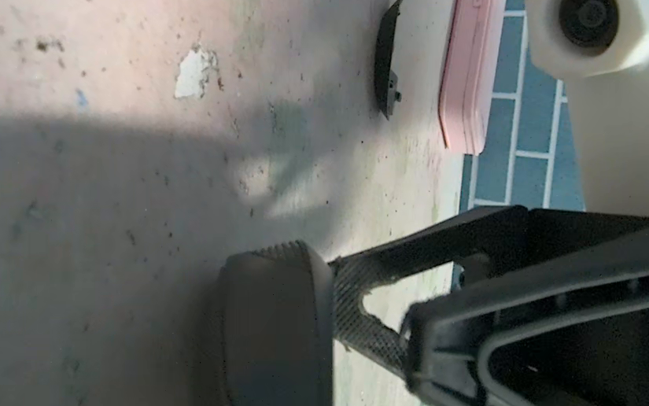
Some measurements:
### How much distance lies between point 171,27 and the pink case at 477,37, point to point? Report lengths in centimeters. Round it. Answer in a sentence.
I'd say 35 cm.

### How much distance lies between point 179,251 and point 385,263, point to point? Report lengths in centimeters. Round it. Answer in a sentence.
I'd say 7 cm.

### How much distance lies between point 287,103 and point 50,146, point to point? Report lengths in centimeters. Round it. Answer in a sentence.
I'd say 9 cm.

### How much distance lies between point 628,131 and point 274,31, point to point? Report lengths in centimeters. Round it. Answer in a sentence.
I'd say 9 cm.

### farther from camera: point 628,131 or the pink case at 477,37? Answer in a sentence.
The farther one is the pink case at 477,37.

